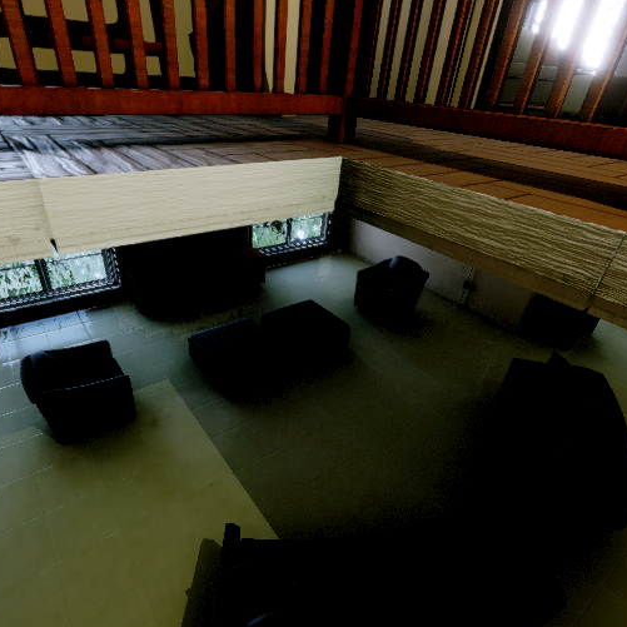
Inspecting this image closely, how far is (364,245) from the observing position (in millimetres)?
8615

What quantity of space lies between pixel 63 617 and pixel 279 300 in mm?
5004

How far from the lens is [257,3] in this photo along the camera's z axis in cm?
138

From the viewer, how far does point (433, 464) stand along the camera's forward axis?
4100 mm

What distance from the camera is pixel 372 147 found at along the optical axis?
1794mm

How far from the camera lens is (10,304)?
208 inches

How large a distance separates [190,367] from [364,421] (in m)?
2.29

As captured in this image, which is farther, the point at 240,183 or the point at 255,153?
the point at 255,153

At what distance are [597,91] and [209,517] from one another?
11.8 ft

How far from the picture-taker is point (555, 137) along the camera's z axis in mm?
1193

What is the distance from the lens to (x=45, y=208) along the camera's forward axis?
99 centimetres

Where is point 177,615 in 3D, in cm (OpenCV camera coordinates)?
(-97, 215, 265)

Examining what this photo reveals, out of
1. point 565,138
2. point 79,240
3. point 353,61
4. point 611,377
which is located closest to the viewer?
point 79,240

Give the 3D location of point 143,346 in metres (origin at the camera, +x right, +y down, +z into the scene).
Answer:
(-2.36, 0.46, 5.34)

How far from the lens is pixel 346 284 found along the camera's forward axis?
7607 millimetres

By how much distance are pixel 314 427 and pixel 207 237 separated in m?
3.58

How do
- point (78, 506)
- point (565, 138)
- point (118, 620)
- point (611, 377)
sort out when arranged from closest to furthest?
point (565, 138)
point (118, 620)
point (78, 506)
point (611, 377)

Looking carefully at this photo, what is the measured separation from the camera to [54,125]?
1.72m

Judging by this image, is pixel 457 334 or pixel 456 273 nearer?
pixel 457 334

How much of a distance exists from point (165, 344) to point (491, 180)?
16.2 feet

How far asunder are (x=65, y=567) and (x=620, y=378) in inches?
269

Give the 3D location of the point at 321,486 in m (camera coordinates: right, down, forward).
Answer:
(0.06, 1.65, 3.72)

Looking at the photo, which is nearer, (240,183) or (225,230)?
(240,183)
